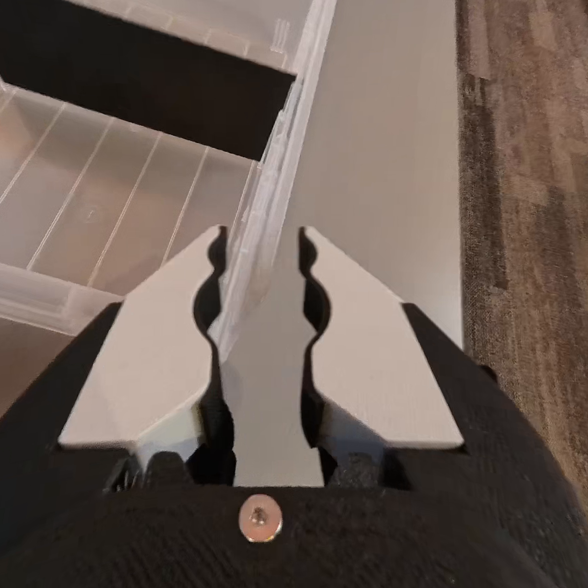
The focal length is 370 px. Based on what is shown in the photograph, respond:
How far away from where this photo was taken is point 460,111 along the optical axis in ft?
4.80

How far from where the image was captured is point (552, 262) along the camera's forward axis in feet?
4.26

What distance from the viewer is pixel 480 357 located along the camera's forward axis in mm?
1101

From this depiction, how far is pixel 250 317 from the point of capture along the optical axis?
0.731ft

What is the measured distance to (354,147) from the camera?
0.29 meters

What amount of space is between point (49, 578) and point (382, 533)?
42 mm

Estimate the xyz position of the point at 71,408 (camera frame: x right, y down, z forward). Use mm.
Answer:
(-42, 21, 68)

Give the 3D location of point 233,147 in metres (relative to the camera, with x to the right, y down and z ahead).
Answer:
(-0.042, -0.102, 0.242)

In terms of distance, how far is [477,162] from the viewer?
1.38m

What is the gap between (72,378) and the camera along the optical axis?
7.3 centimetres

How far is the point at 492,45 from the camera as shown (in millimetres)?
1684

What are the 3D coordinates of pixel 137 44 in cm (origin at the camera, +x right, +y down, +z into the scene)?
(-8.3, -13.3, 17.7)

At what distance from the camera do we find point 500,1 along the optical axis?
6.053 feet
